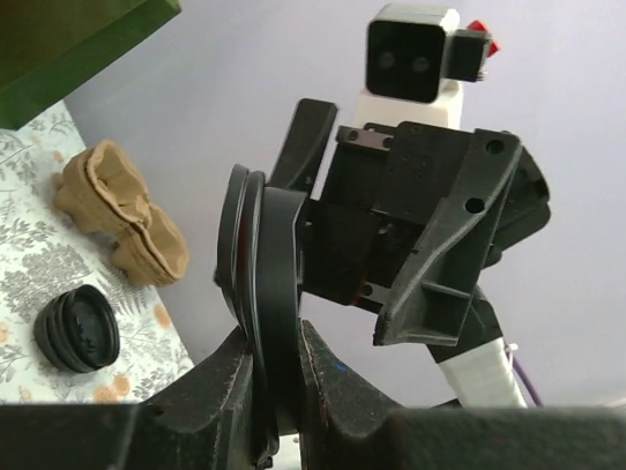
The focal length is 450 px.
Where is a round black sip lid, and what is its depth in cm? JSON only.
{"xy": [76, 333], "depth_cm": 46.3}
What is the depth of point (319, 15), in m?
0.683
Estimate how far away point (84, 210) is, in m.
0.569
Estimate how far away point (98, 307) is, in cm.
51.9
